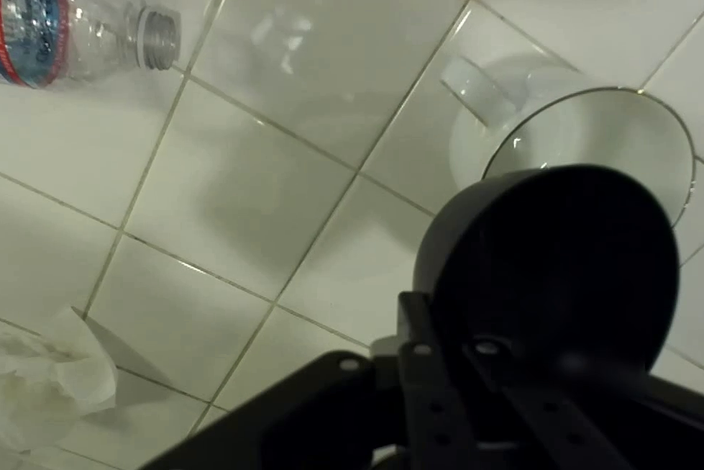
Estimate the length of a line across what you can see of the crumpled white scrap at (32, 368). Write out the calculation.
True span ~ 8.2 cm
Opposite edges: (11, 334), (70, 430)
Span in the image = sqrt((70 - 11)**2 + (430 - 334)**2) = 113 px
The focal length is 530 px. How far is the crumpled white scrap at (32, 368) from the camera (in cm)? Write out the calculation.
Distance from the camera = focal length * true span / span in the image = 530 * 8.2 / 113 = 38.5 cm
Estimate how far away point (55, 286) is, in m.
0.361
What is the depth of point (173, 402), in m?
0.416
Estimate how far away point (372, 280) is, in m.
0.361
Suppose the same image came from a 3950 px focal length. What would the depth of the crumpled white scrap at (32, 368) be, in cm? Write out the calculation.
Distance from the camera = focal length * true span / span in the image = 3950 * 8.2 / 113 = 286.6 cm
